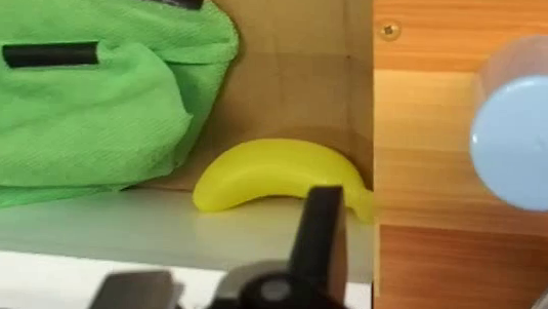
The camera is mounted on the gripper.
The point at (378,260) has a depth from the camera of 299 millimetres.
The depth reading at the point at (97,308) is 113 millimetres.
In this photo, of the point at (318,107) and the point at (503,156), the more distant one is the point at (318,107).
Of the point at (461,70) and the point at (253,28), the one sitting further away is the point at (253,28).
